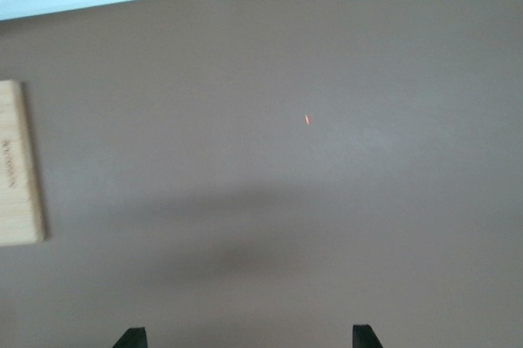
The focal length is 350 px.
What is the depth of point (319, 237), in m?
0.501
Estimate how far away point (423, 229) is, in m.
0.488
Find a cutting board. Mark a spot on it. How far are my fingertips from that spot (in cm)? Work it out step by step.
Where the fingertips would meet: pixel (250, 332), depth ≈ 16.4 cm
Cutting board: pixel (11, 164), depth ≈ 51.3 cm
Forward = object depth − fingertip depth = 51.3 − 16.4 = 34.9 cm
Right of the fingertips ≈ -37.9 cm
Down from the fingertips ≈ -12.0 cm
Total distance = √(forward² + right² + down²) = √(34.9² + (-37.9)² + (-12.0)²) = 52.9 cm
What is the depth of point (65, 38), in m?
0.498
